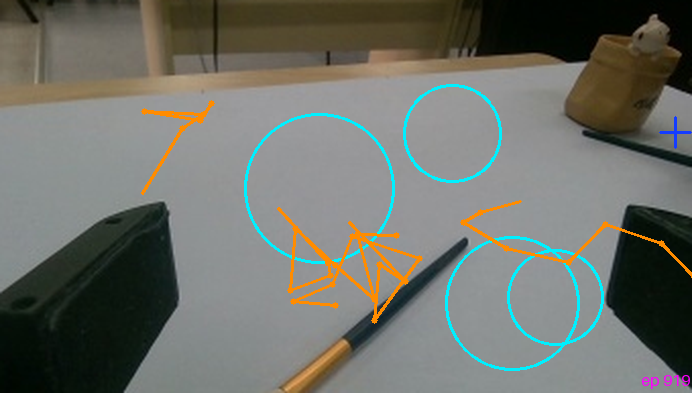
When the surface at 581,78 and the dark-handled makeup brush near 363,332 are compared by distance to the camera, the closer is the dark-handled makeup brush near 363,332.
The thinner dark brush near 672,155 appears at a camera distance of 395mm.
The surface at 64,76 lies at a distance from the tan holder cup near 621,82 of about 2283mm.
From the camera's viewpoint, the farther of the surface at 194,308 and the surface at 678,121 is the surface at 678,121.
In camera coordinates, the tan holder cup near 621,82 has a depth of 409mm.
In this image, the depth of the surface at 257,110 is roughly 377mm.
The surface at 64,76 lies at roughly 2030mm from the camera.
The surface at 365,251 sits 242mm from the camera.
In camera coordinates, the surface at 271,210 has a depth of 263mm.
